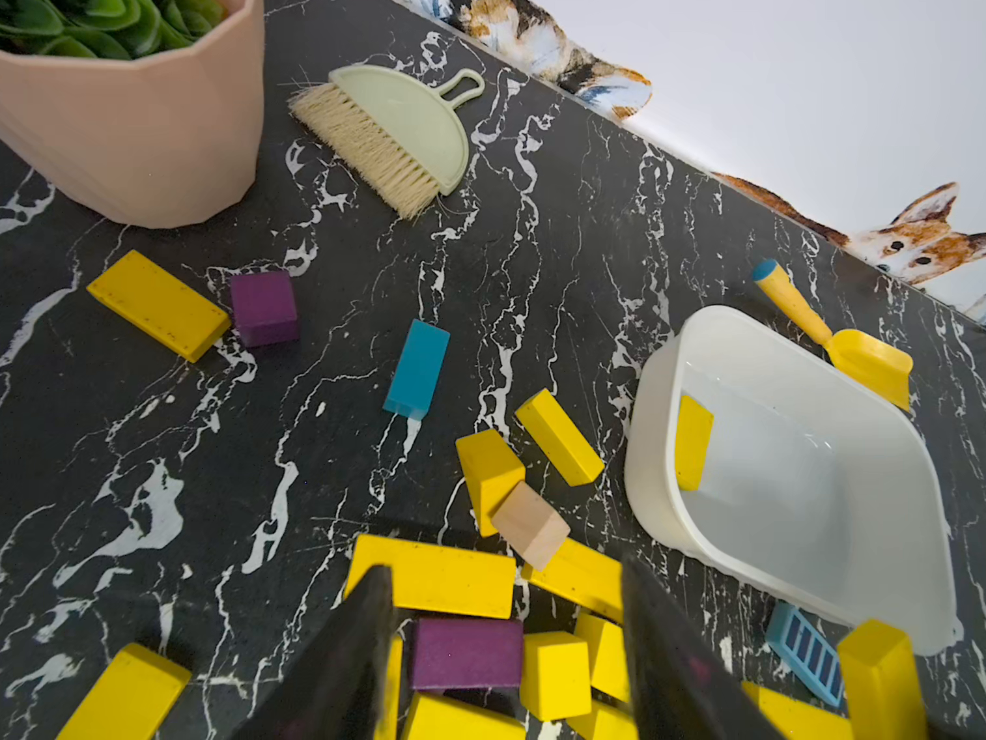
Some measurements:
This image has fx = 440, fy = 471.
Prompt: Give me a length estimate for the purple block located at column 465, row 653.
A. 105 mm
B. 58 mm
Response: B. 58 mm

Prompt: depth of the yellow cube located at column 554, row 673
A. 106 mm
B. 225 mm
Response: B. 225 mm

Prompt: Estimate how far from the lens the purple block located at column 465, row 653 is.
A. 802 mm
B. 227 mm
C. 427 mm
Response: B. 227 mm

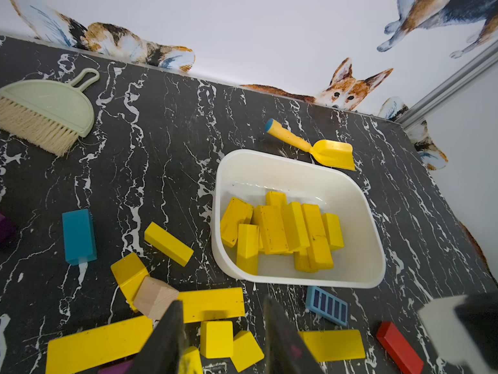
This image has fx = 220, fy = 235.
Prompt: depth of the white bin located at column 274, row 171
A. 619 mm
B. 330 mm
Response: B. 330 mm

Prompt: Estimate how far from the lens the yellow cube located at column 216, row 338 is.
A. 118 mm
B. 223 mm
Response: B. 223 mm

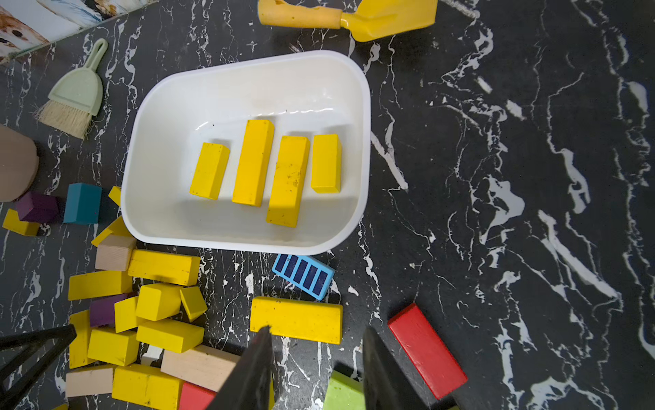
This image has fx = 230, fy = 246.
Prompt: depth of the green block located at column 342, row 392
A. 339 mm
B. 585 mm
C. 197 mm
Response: C. 197 mm

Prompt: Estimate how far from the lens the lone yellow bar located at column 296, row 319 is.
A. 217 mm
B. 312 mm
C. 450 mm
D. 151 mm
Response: A. 217 mm

